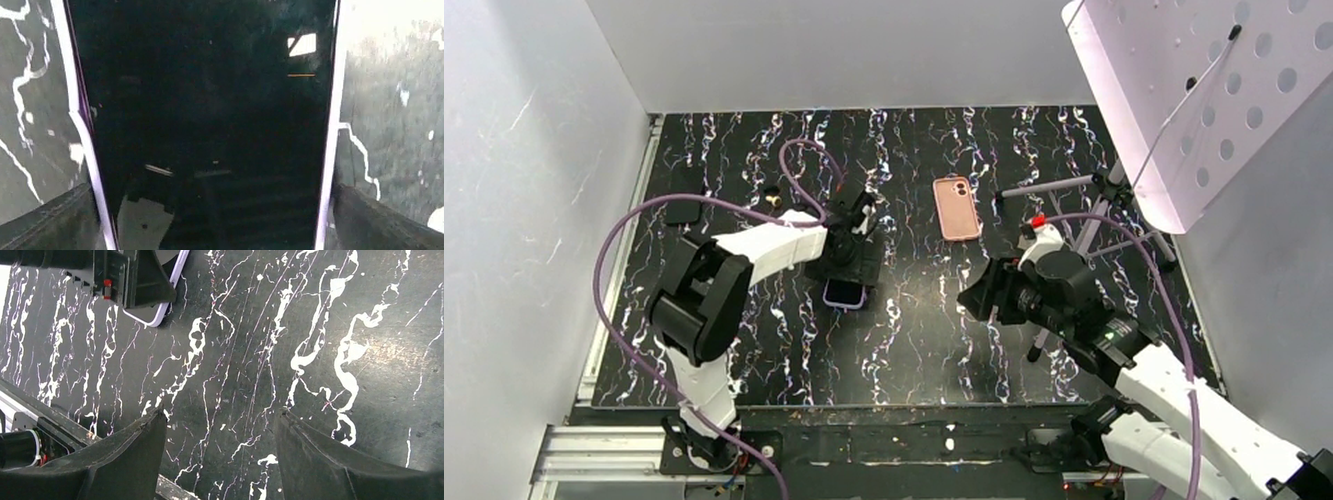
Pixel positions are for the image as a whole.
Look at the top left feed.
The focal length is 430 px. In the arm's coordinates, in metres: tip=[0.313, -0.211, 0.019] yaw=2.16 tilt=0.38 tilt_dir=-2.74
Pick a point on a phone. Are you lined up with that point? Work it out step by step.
Phone: pixel (208, 84)
Where the gripper would land: (216, 194)
Offset right in the image ~ -0.003 m
Offset up in the image ~ 0.043 m
Image right, in the arm's axes = (cos(yaw), sin(yaw)) = (cos(2.16), sin(2.16)) = (-0.556, 0.831)
Image up, in the arm's axes = (-sin(yaw), cos(yaw)) = (-0.831, -0.556)
Move = offset right * image right + offset up * image up = -0.003 * (-0.556, 0.831) + 0.043 * (-0.831, -0.556) = (-0.034, -0.026) m
New position = tip + move = (0.313, -0.211) + (-0.034, -0.026) = (0.279, -0.237) m
Length of the move = sqrt((-0.034)**2 + (-0.026)**2) = 0.043 m
Lined up (within 0.02 m)? 0.043 >= 0.02, so no
